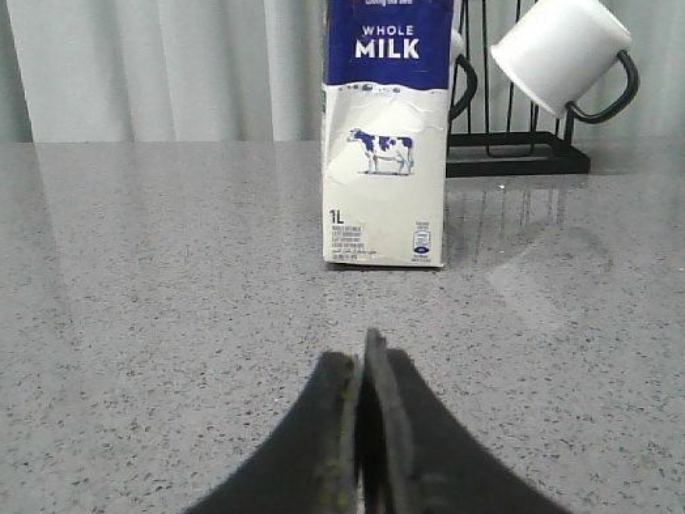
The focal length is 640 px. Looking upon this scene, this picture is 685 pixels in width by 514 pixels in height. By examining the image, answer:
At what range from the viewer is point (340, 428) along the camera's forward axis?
89mm

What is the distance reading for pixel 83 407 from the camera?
0.281m

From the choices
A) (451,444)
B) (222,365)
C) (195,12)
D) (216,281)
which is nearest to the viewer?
(451,444)

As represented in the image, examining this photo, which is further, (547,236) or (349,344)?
(547,236)

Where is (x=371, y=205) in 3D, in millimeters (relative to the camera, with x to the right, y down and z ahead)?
(18, -31, 383)

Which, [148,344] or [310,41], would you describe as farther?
[310,41]

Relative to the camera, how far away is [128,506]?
0.741ft

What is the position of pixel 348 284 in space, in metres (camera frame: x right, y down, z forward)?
(0.004, 0.017, 0.386)

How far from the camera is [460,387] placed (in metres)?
0.283

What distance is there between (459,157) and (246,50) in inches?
11.56

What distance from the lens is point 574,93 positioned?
55.3cm

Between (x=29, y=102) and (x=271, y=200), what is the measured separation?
418mm

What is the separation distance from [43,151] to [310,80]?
0.321m

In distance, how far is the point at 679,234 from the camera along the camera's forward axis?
17.46 inches

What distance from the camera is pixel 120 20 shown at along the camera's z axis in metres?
0.758

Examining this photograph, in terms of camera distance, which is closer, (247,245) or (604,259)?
(604,259)

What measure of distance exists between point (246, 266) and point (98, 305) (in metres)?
0.093

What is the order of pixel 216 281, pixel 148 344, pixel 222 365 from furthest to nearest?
pixel 216 281
pixel 148 344
pixel 222 365

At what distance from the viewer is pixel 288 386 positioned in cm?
28.9

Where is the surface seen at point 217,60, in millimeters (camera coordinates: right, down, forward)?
(-146, -230, 755)

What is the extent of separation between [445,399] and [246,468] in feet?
0.682

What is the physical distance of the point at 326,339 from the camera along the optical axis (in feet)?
1.071

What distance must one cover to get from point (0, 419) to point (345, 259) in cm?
20.1
